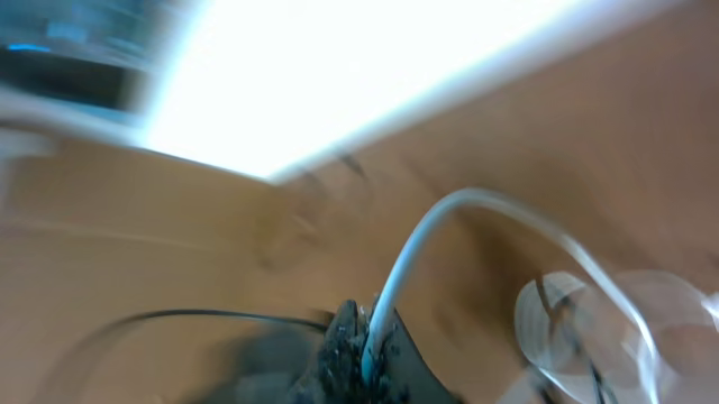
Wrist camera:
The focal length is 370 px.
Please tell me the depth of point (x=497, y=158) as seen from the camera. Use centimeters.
Roughly 46.8 cm.
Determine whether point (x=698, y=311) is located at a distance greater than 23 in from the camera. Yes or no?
No.
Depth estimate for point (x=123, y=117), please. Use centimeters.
Roughly 83.6 cm.
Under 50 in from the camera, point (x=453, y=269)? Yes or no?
Yes.
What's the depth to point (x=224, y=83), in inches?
Roughly 24.5 in.
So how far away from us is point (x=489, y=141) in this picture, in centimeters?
Roughly 48.2 cm.
